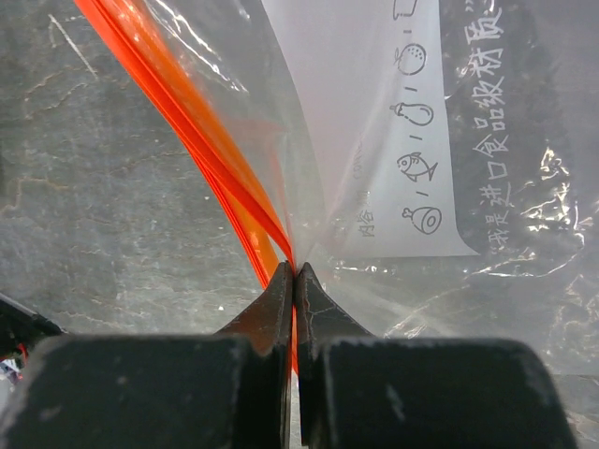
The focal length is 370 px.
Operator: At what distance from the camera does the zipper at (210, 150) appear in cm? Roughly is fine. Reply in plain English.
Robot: Around 15 centimeters.
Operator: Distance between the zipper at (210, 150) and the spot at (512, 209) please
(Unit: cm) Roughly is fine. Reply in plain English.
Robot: Roughly 17 centimeters in a straight line.
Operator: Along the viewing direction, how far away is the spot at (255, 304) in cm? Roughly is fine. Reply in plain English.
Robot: 10 centimeters from the camera.
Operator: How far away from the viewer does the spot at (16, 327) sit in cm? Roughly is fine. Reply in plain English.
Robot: Roughly 45 centimeters from the viewpoint.
